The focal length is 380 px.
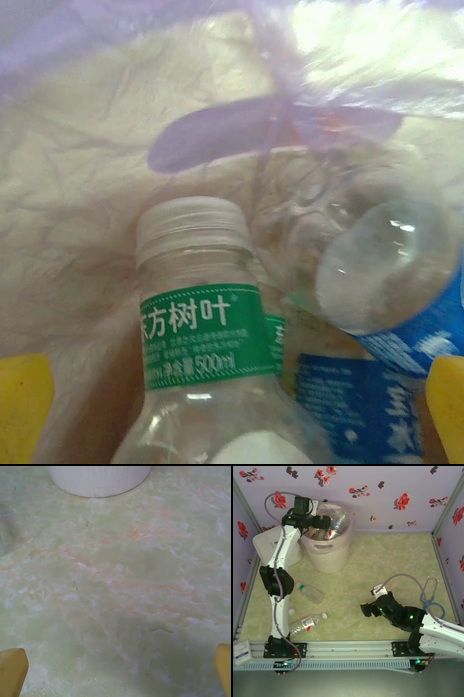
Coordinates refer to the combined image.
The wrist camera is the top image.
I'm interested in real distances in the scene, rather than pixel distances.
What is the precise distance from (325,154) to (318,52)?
41 mm

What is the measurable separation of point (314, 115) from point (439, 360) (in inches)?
3.05

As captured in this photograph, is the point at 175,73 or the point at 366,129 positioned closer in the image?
the point at 175,73

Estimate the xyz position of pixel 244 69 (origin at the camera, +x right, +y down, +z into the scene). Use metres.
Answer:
(0.003, -0.042, 0.099)

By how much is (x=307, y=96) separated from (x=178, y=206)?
0.053 m

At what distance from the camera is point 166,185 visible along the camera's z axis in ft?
0.406

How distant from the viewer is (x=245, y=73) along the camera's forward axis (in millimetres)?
100

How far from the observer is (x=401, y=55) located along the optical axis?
105 millimetres

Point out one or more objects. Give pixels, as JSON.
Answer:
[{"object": "clear liner bag", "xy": [41, 222]}]

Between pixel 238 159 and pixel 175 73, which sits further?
pixel 238 159

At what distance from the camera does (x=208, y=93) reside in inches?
3.98

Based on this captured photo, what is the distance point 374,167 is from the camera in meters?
0.136

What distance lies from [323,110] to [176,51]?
0.168ft

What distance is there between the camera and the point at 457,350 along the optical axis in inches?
4.88

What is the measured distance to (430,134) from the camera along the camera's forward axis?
0.418 feet

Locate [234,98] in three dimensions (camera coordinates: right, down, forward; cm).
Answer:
(0.1, -3.7, 10.6)

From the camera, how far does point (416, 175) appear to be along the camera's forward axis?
13.7cm
